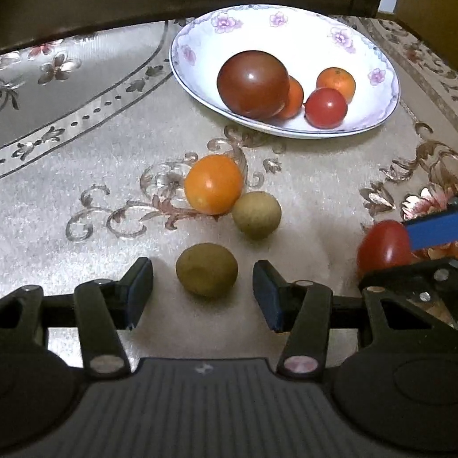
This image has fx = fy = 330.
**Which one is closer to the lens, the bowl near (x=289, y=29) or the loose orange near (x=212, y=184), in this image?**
loose orange

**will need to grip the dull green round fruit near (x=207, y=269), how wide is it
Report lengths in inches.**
1.1

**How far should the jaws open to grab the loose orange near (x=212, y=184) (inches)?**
1.2

